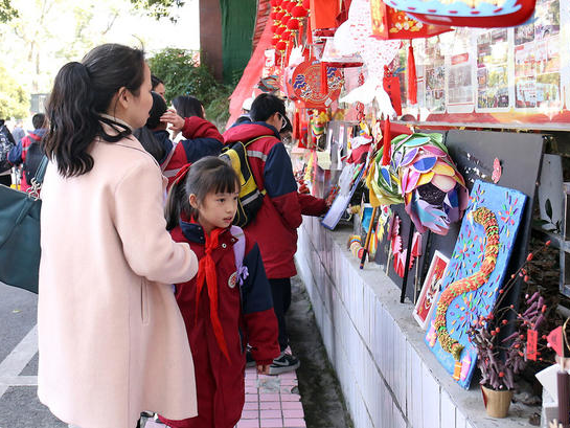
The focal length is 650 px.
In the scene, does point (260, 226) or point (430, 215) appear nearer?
point (430, 215)

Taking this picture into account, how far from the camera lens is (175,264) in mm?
2093

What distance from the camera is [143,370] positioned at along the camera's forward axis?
222 cm

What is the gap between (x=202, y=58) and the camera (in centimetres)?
1630

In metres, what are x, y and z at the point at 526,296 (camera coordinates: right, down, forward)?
(0.71, 0.24, 1.90)

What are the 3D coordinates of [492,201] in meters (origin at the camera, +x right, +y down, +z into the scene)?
(0.64, -0.04, 2.02)

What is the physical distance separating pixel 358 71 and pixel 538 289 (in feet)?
9.61

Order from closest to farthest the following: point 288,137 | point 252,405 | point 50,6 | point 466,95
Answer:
1. point 466,95
2. point 252,405
3. point 288,137
4. point 50,6

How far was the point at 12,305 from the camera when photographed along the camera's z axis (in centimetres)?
658

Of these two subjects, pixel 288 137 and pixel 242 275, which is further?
pixel 288 137

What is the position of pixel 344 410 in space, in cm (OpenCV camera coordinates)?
(36, 117, 390)

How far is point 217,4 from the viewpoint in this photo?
51.9ft

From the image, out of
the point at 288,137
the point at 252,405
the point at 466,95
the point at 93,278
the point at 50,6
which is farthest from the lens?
the point at 50,6

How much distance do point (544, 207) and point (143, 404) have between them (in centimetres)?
148

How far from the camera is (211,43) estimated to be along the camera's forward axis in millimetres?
16251

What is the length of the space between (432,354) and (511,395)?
465mm

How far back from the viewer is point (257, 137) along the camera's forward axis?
4.10 meters

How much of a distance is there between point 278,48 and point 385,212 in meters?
3.79

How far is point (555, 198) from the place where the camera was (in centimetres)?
194

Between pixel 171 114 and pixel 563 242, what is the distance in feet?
8.37

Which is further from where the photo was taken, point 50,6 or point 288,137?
point 50,6

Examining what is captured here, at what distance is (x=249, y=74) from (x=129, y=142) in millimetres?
8238

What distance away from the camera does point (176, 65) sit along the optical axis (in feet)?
54.2
